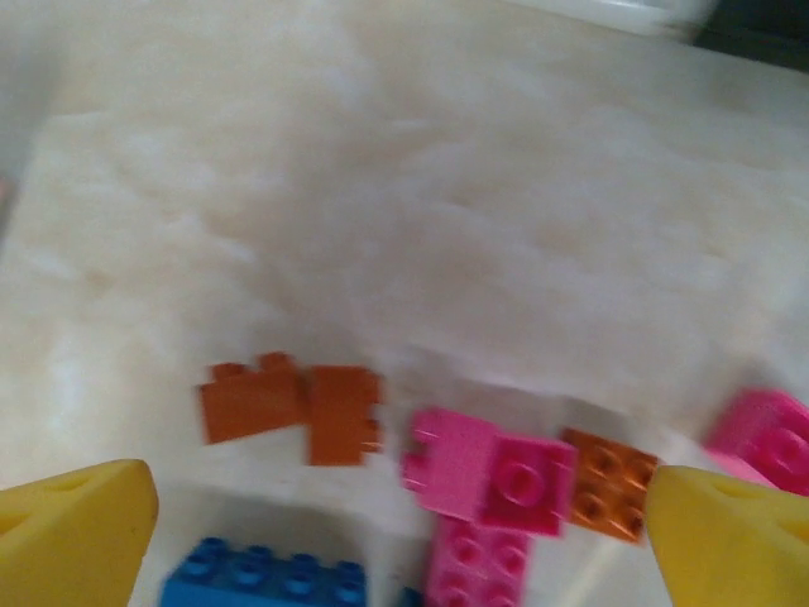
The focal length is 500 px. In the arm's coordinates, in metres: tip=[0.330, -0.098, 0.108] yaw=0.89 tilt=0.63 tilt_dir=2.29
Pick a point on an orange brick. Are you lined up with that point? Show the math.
Orange brick: pixel (612, 481)
Spot straight below the gripper: (374, 448)
Offset right in the image ≈ 0.083 m
Offset up in the image ≈ -0.012 m
Image right, in the arm's axes = (cos(yaw), sin(yaw)) = (cos(0.89), sin(0.89)) = (0.629, 0.777)
Image up, in the arm's axes = (-sin(yaw), cos(yaw)) = (-0.777, 0.629)
Move = offset right × image right + offset up × image up = 0.083 × (0.629, 0.777) + (-0.012) × (-0.777, 0.629) = (0.062, 0.057) m
New position = tip + move = (0.330, -0.098) + (0.062, 0.057) = (0.392, -0.041) m
Distance to move = √(0.062² + 0.057²) = 0.084 m
Lined up (within 0.02 m)? 0.084 ≥ 0.02, so no
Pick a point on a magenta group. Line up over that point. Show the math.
Magenta group: pixel (487, 472)
Spot straight below the gripper: (374, 448)
Offset right in the image ≈ 0.036 m
Offset up in the image ≈ -0.008 m
Image right, in the arm's axes = (cos(yaw), sin(yaw)) = (cos(0.89), sin(0.89)) = (0.629, 0.777)
Image up, in the arm's axes = (-sin(yaw), cos(yaw)) = (-0.777, 0.629)
Move = offset right × image right + offset up × image up = 0.036 × (0.629, 0.777) + (-0.008) × (-0.777, 0.629) = (0.029, 0.023) m
New position = tip + move = (0.330, -0.098) + (0.029, 0.023) = (0.359, -0.075) m
Distance to move = √(0.029² + 0.023²) = 0.037 m
Lined up to begin with (within 0.02 m)? 0.037 ≥ 0.02, so no
